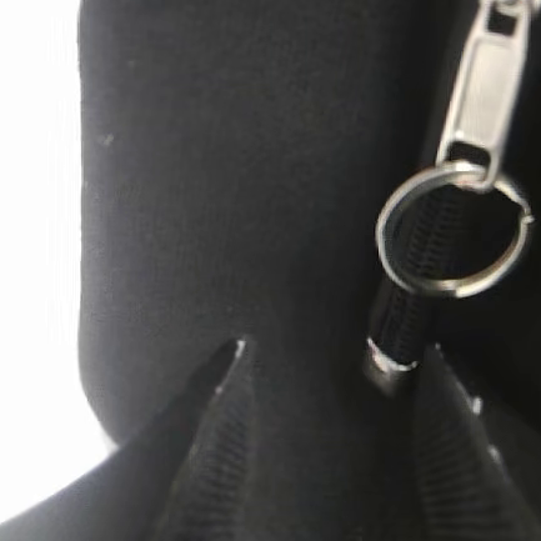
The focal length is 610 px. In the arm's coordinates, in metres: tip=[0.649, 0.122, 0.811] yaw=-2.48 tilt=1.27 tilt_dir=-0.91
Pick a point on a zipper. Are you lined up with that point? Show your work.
Zipper: pixel (456, 211)
Where the gripper would land if lowered straight down: (338, 416)
Gap right in the picture ≈ 0.017 m
Gap up in the picture ≈ 0.009 m
Picture right, in the arm's axes = (cos(yaw), sin(yaw)) = (cos(-2.48), sin(-2.48)) = (-0.789, -0.614)
Picture up, in the arm's axes = (-sin(yaw), cos(yaw)) = (0.614, -0.789)
Move = gap right * picture right + gap up * picture up = 0.017 * (-0.789, -0.614) + 0.009 * (0.614, -0.789) = (-0.008, -0.018) m
Goal = tip + move = (0.649, 0.122) + (-0.008, -0.018) = (0.641, 0.104) m
Length of the move = sqrt((-0.008)^2 + (-0.018)^2) = 0.01970 m
Lined up (within 0.02 m)? 0.01970 < 0.02, so yes
